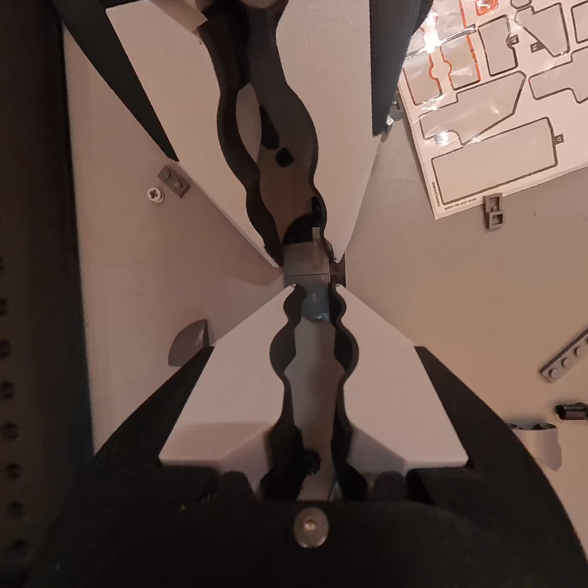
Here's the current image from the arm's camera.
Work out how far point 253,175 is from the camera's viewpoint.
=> Approximately 0.126 m.
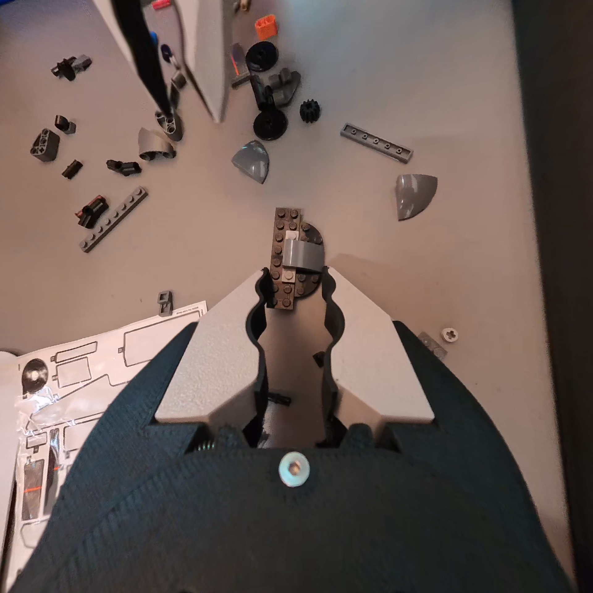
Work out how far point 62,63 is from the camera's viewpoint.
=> Approximately 0.206 m.
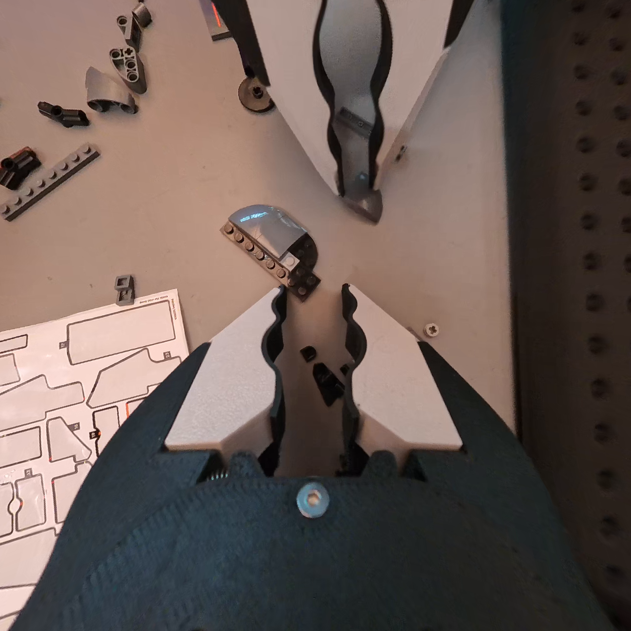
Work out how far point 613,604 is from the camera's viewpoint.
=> Approximately 0.124 m.
